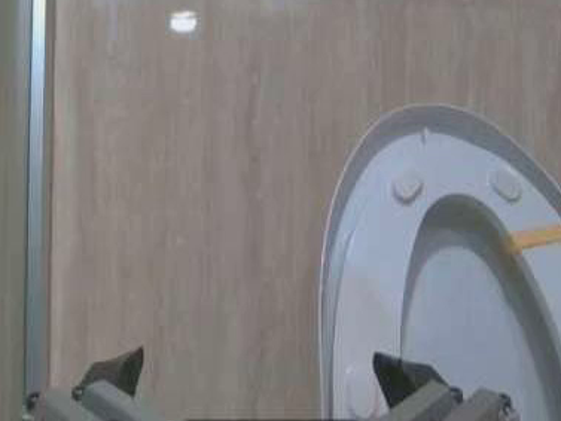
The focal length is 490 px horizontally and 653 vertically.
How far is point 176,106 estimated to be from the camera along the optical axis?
2.720 ft

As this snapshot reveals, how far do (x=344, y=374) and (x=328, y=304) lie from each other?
6.0 centimetres

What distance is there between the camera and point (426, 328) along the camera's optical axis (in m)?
0.621

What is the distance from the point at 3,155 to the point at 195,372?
380 mm

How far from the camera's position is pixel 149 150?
80.8 centimetres

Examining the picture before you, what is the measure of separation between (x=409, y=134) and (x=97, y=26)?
540 millimetres

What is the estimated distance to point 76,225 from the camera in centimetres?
76.7

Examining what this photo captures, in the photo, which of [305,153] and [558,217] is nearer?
[558,217]

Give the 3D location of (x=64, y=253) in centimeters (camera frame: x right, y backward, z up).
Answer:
(-35.2, -75.8, -5.2)

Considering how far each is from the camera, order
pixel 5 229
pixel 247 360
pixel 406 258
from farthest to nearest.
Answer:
pixel 247 360 > pixel 5 229 > pixel 406 258

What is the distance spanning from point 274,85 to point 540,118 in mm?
491

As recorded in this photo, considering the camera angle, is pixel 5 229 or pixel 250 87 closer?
pixel 5 229

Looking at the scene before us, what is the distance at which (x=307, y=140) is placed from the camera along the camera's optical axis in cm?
86.2

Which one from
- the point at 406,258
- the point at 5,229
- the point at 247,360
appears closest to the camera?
the point at 406,258

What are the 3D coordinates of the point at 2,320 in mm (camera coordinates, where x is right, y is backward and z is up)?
(-410, -678, -121)

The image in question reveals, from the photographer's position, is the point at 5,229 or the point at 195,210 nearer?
the point at 5,229

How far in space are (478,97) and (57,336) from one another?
31.28 inches

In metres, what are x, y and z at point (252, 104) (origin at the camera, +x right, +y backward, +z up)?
(-0.054, -0.854, 0.139)

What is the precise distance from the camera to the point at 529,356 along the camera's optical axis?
610 millimetres

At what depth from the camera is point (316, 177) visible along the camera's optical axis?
33.65 inches

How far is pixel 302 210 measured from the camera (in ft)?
2.762

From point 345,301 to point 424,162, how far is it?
19.3cm

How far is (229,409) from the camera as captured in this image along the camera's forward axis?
0.778 metres
